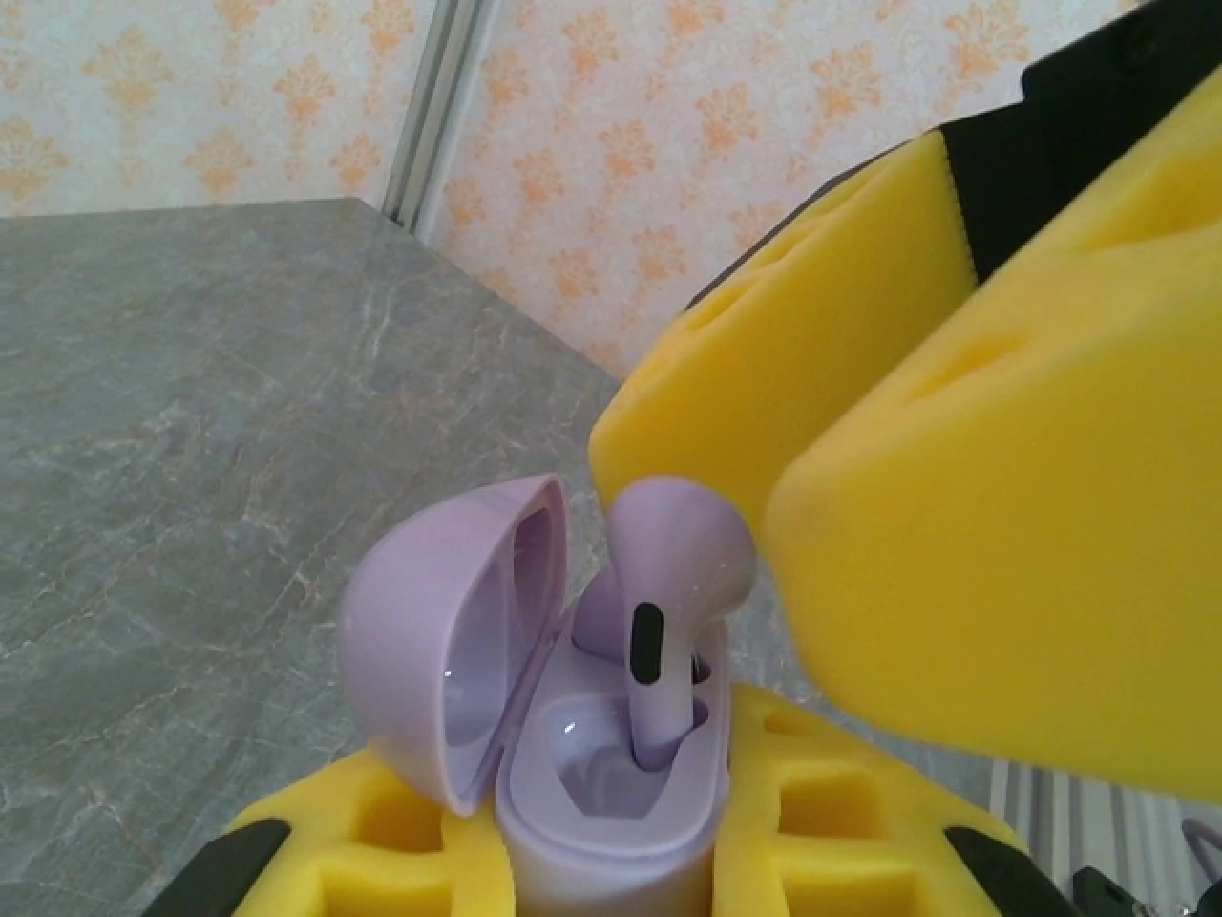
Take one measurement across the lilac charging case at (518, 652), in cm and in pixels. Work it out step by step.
Real span ≈ 4.1 cm
Endpoints: (404, 522), (709, 870)
Apparent span = √((709 - 404)² + (870 - 522)²) = 463 px
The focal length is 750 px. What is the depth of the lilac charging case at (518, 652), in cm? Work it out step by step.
Distance = focal length · real span / apparent span = 750 · 4.1 / 463 = 6.6 cm
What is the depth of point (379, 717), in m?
0.061
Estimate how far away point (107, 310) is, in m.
0.454
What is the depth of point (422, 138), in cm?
72.6
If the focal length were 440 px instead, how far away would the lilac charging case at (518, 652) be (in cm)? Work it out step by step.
Distance = focal length · real span / apparent span = 440 · 4.1 / 463 = 3.9 cm
